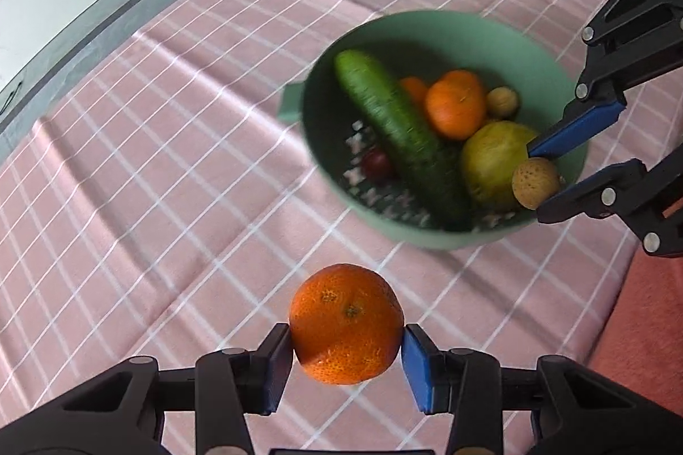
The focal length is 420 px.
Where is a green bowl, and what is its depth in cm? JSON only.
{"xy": [439, 25], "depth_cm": 30.6}
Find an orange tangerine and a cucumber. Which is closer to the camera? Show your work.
Orange tangerine: pixel (346, 331), depth ≈ 14.1 cm
Cucumber: pixel (399, 134), depth ≈ 28.1 cm
Compare the depths: 14.1 < 28.1
Answer: orange tangerine
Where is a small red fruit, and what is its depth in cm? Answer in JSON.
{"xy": [376, 161], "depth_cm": 31.2}
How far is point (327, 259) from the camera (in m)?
0.309
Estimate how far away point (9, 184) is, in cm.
38.0
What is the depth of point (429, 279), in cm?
29.6
